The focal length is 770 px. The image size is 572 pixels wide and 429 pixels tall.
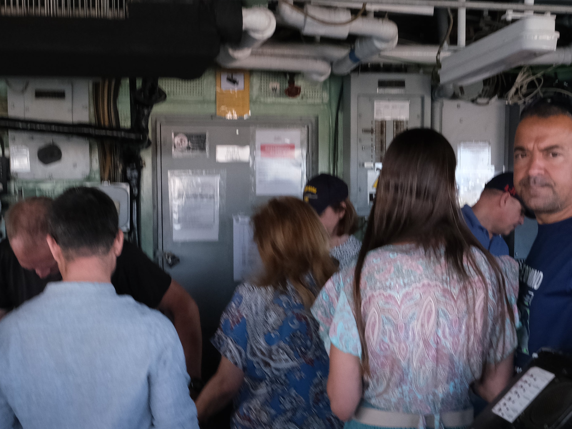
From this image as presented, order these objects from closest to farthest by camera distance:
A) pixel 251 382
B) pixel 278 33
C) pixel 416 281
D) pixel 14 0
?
pixel 416 281 → pixel 251 382 → pixel 14 0 → pixel 278 33

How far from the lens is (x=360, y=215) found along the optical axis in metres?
4.35

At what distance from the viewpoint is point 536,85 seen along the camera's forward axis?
15.0 ft

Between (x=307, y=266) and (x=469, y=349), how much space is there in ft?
2.33

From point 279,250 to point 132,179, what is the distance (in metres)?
1.98

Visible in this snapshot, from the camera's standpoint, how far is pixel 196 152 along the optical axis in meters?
4.27

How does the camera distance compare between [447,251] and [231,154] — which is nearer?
[447,251]

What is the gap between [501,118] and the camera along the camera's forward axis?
448cm

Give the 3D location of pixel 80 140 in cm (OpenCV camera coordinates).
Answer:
(-108, -38, 413)

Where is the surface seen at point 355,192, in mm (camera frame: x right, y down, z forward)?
(383, -115, 4297)

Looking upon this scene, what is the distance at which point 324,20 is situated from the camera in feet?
10.8

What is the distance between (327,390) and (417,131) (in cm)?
78

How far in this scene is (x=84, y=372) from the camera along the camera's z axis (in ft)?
5.48

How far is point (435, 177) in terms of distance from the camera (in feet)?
5.83

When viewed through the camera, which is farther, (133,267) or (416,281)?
(133,267)

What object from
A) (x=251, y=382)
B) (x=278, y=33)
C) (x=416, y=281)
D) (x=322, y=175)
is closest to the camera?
(x=416, y=281)

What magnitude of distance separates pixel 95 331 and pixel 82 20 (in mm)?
1469

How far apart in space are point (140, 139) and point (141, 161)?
0.46 feet

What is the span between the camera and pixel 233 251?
4282 mm

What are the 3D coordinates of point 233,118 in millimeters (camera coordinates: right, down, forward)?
(-288, -518, 4302)

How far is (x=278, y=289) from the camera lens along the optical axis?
231 centimetres

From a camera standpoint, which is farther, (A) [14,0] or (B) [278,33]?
(B) [278,33]

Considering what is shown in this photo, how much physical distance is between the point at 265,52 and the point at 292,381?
205 centimetres
